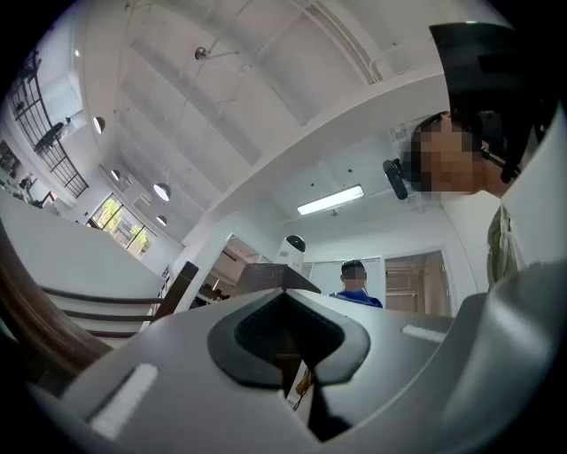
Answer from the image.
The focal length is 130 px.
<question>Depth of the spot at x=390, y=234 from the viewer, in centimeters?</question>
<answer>About 201.9cm.</answer>
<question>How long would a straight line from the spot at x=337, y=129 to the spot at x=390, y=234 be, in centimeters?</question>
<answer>roughly 217.2cm</answer>
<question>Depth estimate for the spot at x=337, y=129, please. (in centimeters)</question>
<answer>It's about 70.3cm away.</answer>
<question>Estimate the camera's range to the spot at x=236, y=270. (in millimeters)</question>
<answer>It's roughly 6013mm from the lens.</answer>
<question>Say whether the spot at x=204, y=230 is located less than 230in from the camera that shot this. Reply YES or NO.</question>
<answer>YES</answer>
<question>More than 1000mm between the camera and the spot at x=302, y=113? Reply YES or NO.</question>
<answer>YES</answer>
